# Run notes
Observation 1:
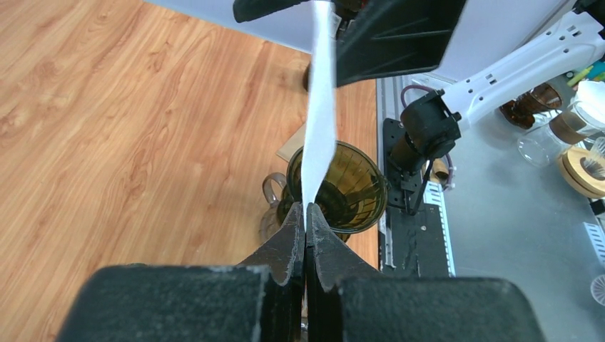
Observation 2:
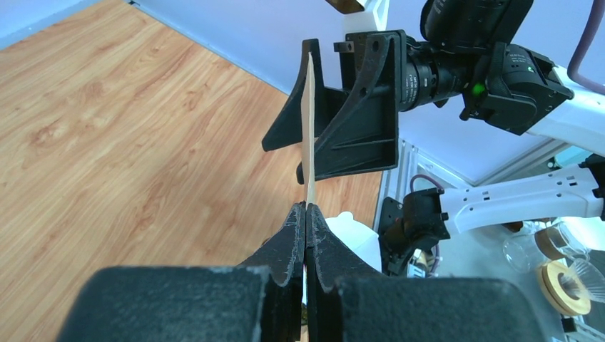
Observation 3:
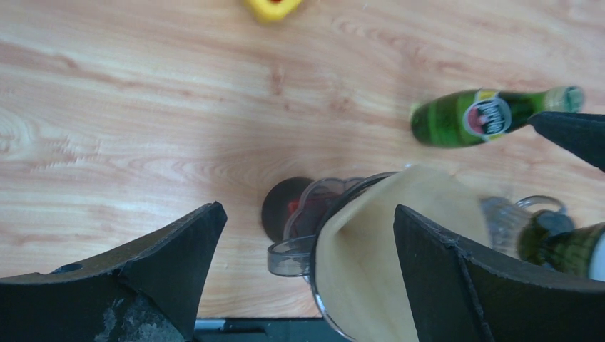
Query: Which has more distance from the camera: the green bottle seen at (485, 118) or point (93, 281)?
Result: Of point (93, 281) and the green bottle seen at (485, 118), the one with the larger depth is the green bottle seen at (485, 118).
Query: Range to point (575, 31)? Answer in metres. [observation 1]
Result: From where the picture was taken, point (575, 31) is about 0.385 m away.
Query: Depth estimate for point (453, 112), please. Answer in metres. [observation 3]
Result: Measured from the camera, point (453, 112) is 0.347 m away.
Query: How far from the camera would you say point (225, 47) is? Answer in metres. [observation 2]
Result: The distance between the lens and point (225, 47) is 0.760 m.
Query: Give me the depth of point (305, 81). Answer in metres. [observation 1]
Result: The distance between the lens and point (305, 81) is 0.620 m.
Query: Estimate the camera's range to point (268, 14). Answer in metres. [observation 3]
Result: Relative to the camera, point (268, 14) sits at a depth of 0.305 m.
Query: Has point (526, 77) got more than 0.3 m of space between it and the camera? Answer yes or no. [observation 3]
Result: Yes.
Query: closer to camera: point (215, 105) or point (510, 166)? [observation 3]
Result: Comparing how far point (215, 105) and point (510, 166) are from the camera, the nearer is point (215, 105).
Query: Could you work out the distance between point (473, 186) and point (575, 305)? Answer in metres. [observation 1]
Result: Straight-line distance, point (473, 186) to point (575, 305): 0.253 m.
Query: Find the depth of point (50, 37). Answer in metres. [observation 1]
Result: From where the picture was taken, point (50, 37) is about 0.512 m away.
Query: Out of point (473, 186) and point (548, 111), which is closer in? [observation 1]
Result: Between point (473, 186) and point (548, 111), the lens is nearest to point (473, 186).
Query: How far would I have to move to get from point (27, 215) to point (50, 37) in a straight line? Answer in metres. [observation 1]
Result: As the crow flies, point (27, 215) to point (50, 37) is 0.330 m.
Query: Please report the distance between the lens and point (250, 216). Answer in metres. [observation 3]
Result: From where the picture was taken, point (250, 216) is about 0.365 m away.
